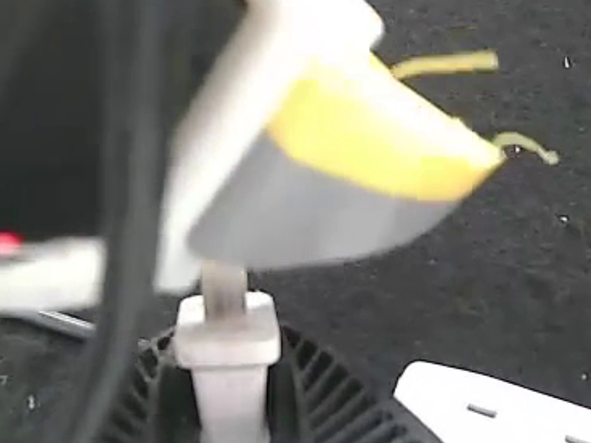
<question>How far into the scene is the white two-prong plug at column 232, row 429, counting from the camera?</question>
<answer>118 millimetres.</answer>
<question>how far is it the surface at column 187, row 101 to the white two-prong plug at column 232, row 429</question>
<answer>69 millimetres.</answer>
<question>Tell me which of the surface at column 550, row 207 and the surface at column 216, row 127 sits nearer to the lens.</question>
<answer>The surface at column 216, row 127.</answer>
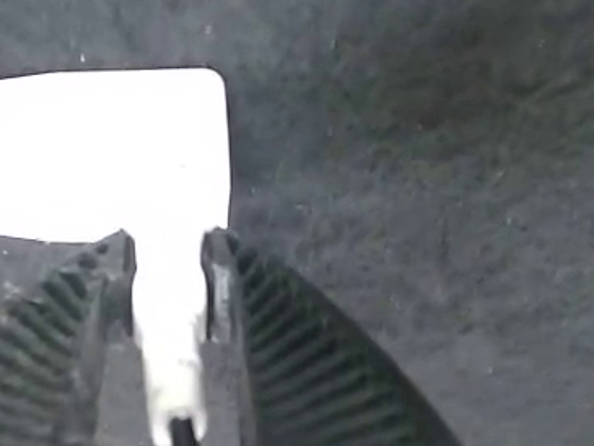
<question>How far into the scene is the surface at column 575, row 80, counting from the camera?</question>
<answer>134 millimetres.</answer>
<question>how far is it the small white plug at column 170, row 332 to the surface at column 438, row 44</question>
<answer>67 millimetres.</answer>
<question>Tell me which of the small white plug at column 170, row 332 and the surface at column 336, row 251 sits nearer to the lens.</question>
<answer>The small white plug at column 170, row 332.</answer>
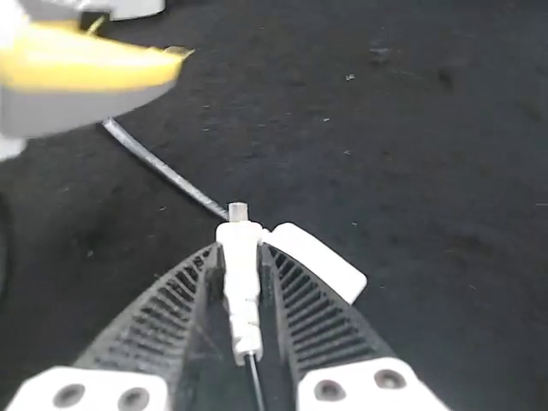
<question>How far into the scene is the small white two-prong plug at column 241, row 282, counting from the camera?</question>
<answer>118 millimetres.</answer>
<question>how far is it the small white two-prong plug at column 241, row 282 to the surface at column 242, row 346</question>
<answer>18 millimetres.</answer>
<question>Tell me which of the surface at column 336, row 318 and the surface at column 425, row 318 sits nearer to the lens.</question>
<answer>The surface at column 336, row 318.</answer>
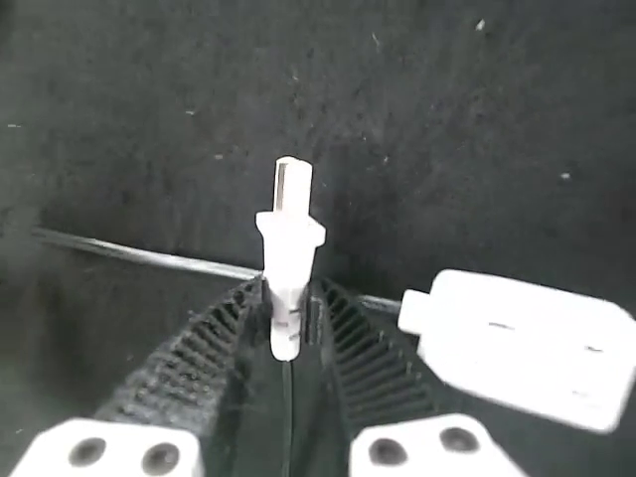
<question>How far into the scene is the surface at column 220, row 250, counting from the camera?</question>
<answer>151 millimetres.</answer>
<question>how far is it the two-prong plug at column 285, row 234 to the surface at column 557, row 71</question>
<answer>84 millimetres.</answer>
